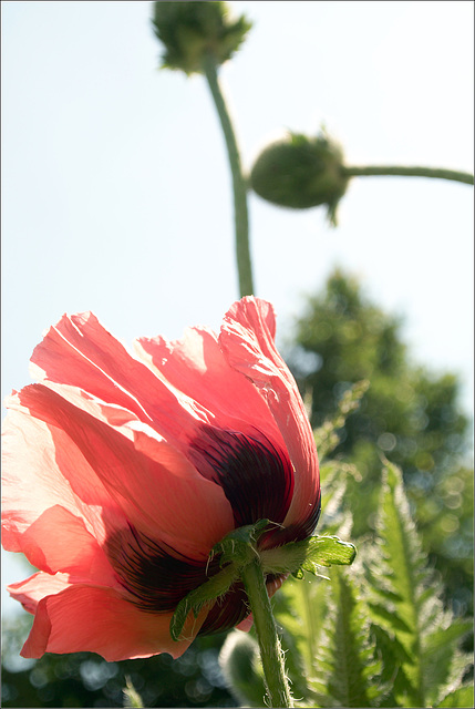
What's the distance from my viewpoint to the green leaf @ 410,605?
Depth: 38.2 cm.
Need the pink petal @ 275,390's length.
Roughly 5.9 cm.
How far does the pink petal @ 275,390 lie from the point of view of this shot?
Roughly 28.9 cm.
